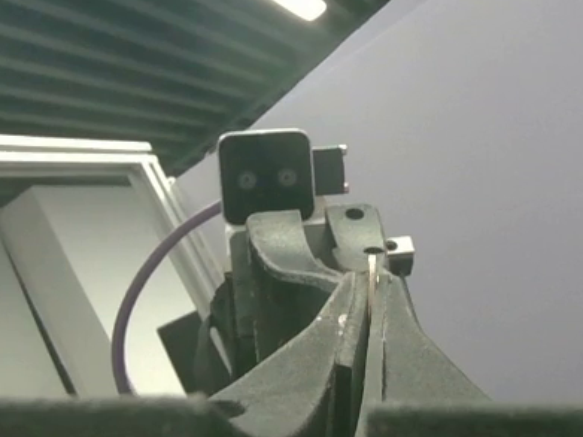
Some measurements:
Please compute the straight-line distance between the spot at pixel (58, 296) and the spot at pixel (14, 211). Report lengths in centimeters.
About 51.0cm.
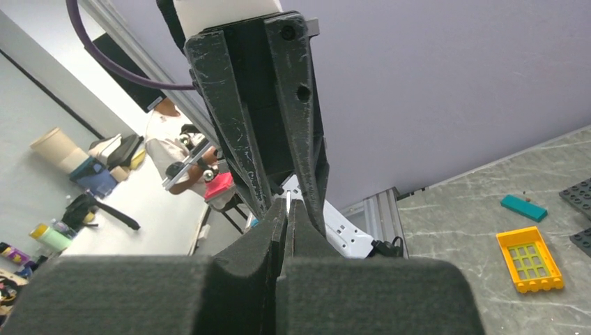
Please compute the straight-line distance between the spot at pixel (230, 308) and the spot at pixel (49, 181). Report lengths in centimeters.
About 300.1cm.
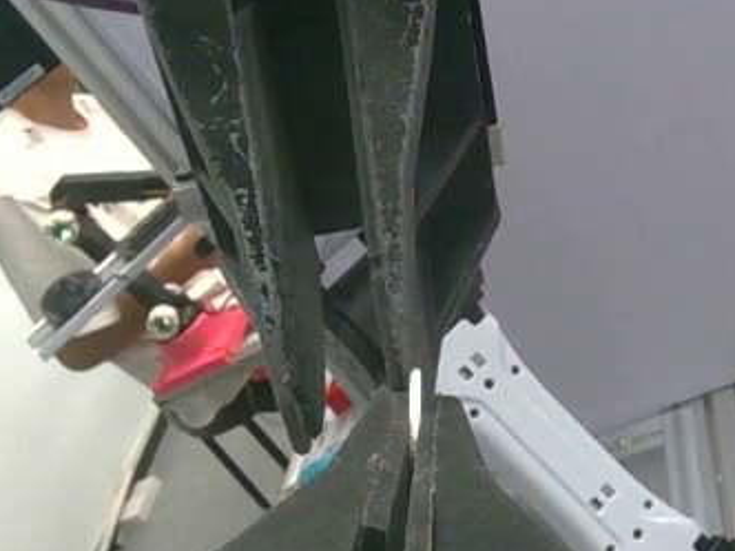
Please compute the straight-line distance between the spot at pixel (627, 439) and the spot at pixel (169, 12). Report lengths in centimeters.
About 76.7cm.
